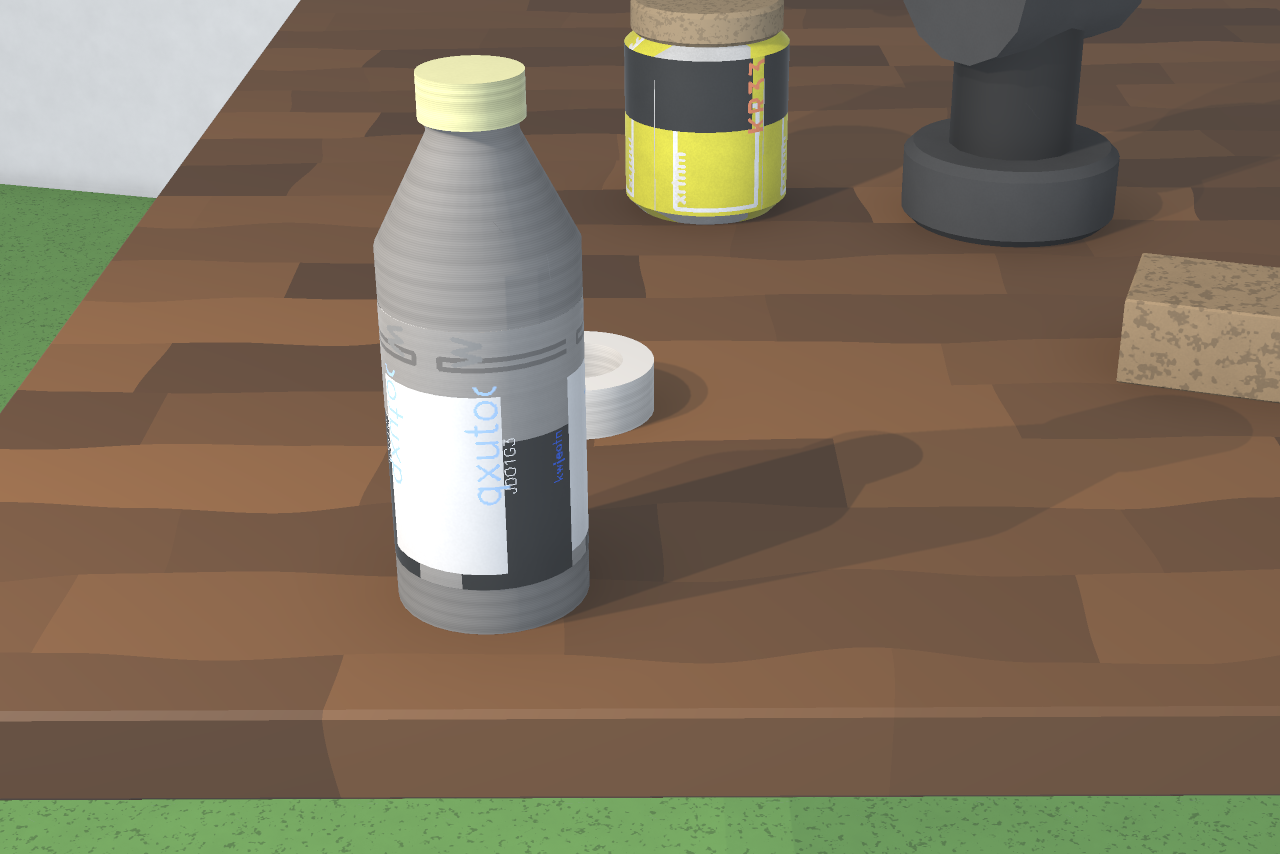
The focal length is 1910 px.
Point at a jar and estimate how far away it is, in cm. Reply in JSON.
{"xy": [706, 108], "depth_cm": 85.1}
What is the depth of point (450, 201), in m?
0.512
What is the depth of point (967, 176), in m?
0.840
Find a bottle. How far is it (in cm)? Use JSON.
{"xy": [483, 363], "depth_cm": 52.2}
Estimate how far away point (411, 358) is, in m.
0.527
